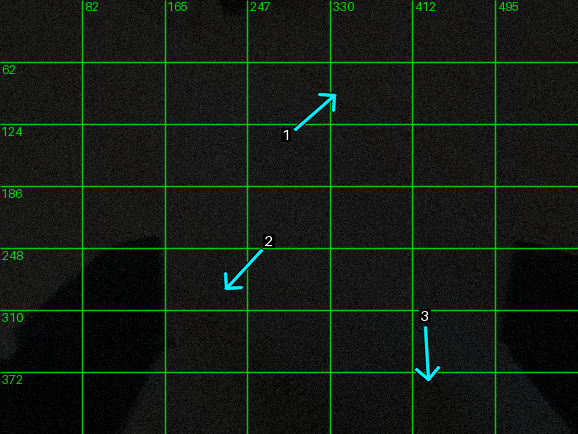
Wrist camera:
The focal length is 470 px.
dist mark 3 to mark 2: 62 mm.
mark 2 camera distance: 140 mm.
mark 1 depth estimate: 175 mm.
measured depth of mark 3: 125 mm.
